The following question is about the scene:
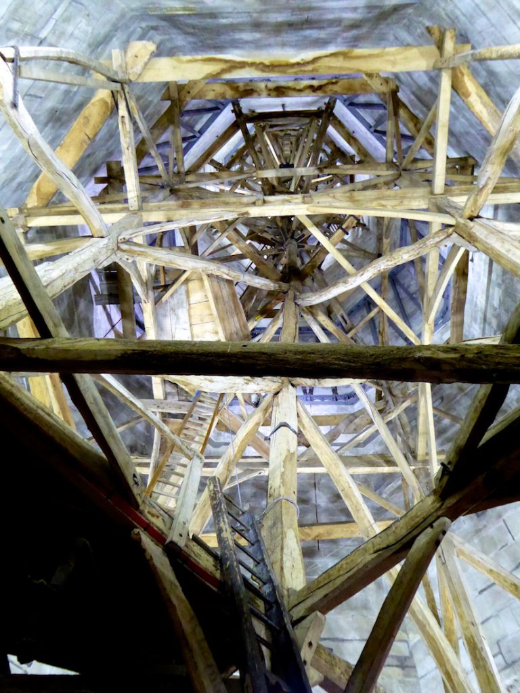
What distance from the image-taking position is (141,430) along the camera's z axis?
998 cm

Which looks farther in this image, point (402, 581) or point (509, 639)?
point (509, 639)

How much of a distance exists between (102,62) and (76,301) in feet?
15.0

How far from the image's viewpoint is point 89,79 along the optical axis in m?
4.83

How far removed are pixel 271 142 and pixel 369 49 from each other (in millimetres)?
7148

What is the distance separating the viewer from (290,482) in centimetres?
431

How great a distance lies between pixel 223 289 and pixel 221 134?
11.2 ft

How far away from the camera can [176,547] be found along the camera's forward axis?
2.56m

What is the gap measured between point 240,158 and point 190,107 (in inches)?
117

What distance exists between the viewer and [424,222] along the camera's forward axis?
460 inches

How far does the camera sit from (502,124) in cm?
438

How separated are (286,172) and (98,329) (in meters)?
5.27

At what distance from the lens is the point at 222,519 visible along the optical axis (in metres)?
2.93

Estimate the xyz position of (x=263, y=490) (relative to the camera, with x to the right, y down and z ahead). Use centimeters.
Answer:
(7, 282, 1038)

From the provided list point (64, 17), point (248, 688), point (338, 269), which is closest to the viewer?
point (248, 688)

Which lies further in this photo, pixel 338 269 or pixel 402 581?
pixel 338 269

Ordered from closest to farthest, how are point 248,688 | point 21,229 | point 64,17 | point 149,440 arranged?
point 248,688
point 64,17
point 21,229
point 149,440

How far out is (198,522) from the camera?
4.46 metres

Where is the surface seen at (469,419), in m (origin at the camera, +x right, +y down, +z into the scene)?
(0.95, 0.33, 2.39)

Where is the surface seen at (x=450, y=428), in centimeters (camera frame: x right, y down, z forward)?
(335, 145, 934)

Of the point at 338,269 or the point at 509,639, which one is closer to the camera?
the point at 509,639

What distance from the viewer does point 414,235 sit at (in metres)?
8.80

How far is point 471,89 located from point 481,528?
591 centimetres
